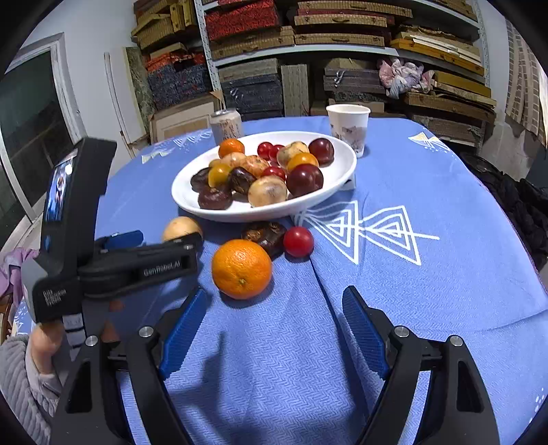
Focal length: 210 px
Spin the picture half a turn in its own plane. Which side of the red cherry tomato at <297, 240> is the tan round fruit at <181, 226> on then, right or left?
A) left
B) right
B
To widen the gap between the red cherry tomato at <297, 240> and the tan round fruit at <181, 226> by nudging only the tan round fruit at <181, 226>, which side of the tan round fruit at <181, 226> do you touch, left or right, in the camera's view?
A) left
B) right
B
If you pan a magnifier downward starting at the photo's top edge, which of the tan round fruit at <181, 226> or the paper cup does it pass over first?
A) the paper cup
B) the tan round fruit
A
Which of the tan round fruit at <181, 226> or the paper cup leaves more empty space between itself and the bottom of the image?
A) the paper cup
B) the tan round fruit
A
